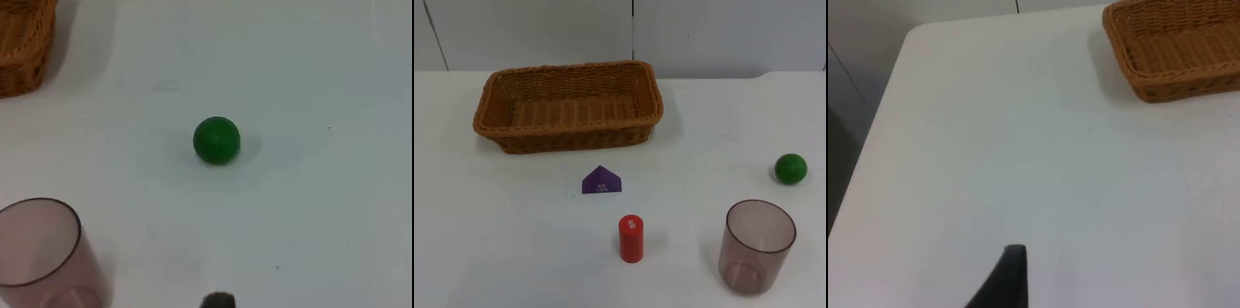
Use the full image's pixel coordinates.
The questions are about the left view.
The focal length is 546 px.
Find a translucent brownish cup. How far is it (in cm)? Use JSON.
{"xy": [36, 267], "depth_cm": 41.3}
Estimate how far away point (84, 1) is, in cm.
72.3
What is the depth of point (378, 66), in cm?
61.4
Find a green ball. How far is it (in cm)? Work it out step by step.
Pixel: (217, 140)
Endpoints: (193, 140), (240, 140)
Size in pixels = 240 - 193 = 47 px
Physical size ≈ 4.5 cm
Distance = focal length · physical size / size in pixels = 546 · 4.5 / 47 = 52.3 cm
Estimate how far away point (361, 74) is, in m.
0.606
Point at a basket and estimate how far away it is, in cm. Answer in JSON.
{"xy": [13, 25], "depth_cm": 67.8}
